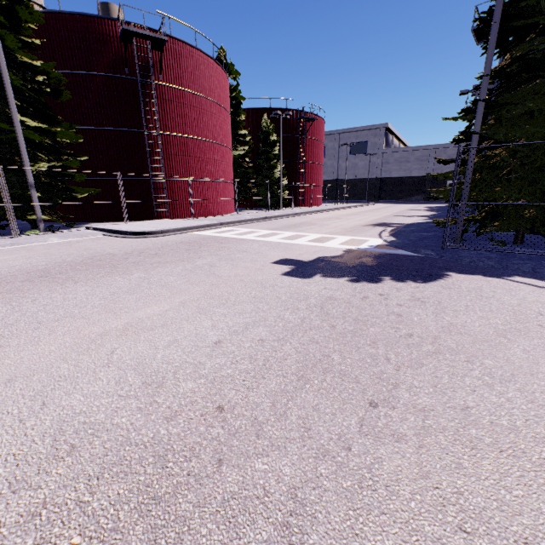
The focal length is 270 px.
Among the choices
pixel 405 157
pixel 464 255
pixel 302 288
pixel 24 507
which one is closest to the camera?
pixel 24 507

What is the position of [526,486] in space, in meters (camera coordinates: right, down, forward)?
(1.73, 1.46, 1.86)

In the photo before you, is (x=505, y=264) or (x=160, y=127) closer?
(x=505, y=264)

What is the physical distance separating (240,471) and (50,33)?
24.9 m

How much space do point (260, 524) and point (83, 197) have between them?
22.6 meters

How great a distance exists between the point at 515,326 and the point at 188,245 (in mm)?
9848

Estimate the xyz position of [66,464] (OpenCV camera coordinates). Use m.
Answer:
(-1.54, 1.44, 2.04)

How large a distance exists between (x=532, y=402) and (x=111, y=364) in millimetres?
4435

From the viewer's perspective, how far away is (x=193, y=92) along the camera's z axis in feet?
67.1

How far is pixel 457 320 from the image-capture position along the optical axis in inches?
168

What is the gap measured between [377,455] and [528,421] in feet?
4.78

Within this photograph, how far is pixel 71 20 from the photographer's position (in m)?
16.2

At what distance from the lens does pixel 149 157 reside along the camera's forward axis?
19000 mm

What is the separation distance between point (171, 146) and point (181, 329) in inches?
778

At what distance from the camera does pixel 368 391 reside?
2.76 metres

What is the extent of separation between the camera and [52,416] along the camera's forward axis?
2.48 meters

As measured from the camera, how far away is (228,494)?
1825mm

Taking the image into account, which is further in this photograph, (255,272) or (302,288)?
(255,272)

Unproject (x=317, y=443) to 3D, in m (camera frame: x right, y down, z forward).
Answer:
(0.36, 1.37, 2.19)

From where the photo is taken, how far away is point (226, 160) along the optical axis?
25.3m

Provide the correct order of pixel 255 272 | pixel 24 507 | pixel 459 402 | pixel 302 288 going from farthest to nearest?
pixel 255 272 > pixel 302 288 > pixel 459 402 > pixel 24 507

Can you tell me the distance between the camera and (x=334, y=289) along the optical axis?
5.68 m
